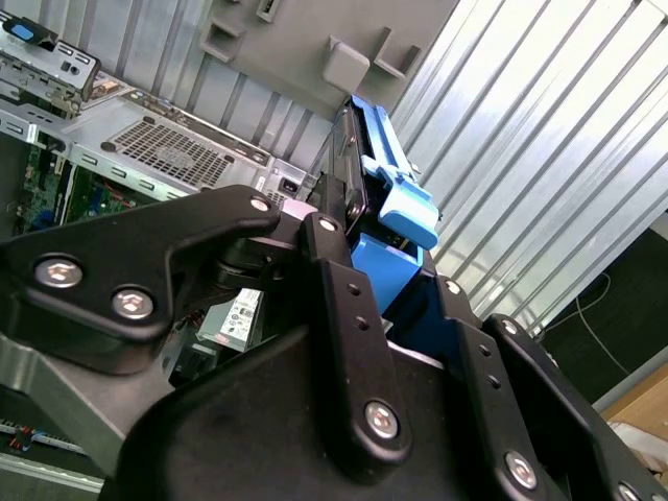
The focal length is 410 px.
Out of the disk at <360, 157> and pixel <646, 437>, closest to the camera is the disk at <360, 157>.
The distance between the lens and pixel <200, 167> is 37 cm.
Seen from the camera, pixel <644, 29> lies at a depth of 42 cm.
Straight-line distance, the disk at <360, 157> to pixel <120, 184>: 25 cm.
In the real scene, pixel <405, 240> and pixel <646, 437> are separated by 112 cm, point to point.
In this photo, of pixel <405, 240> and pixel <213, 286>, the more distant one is pixel <405, 240>.
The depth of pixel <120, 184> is 34 cm.
